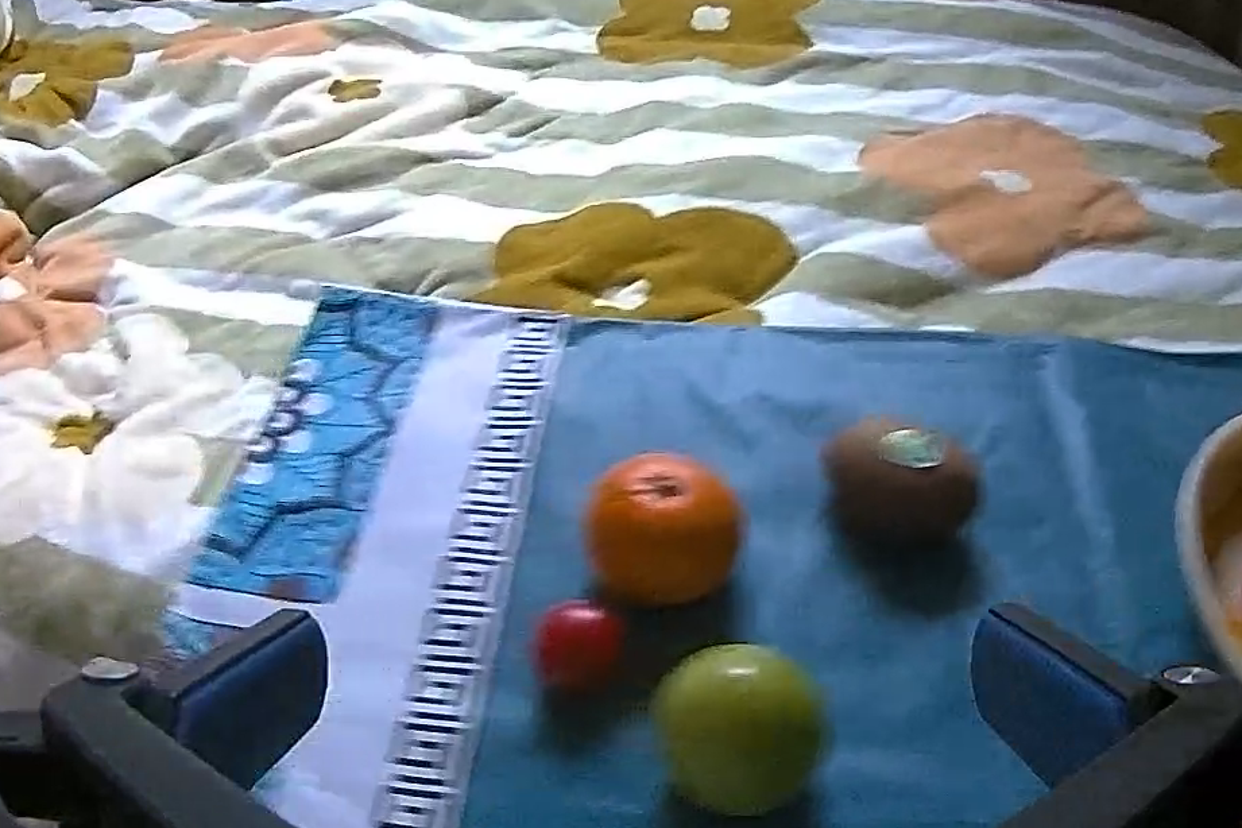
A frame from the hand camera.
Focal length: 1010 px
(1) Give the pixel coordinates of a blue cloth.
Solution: (936, 804)
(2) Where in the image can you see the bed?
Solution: (936, 157)
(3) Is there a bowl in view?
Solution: Yep
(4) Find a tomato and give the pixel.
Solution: (579, 645)
